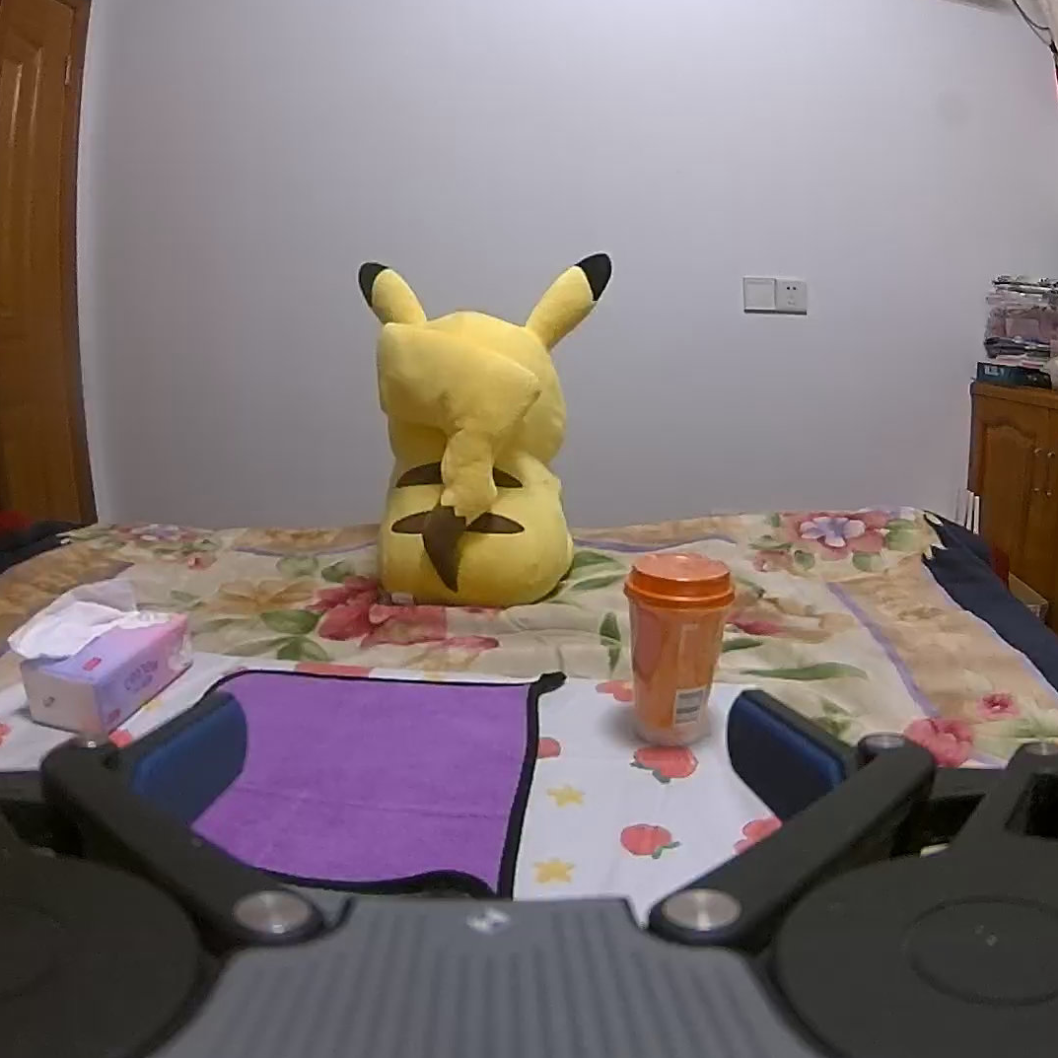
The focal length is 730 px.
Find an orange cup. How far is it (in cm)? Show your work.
Location: (681, 594)
Edges: (631, 649), (720, 649)
Apparent size = 720 - 631 = 89 px
Actual size ≈ 6.6 cm
Depth = focal length × actual size / apparent size = 730 × 6.6 / 89 = 54.1 cm
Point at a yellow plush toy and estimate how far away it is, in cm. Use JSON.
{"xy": [467, 385], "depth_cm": 81.5}
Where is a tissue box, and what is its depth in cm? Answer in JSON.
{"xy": [90, 691], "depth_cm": 51.9}
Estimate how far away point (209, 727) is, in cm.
11.1
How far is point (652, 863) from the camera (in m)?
0.396
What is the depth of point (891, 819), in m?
0.071
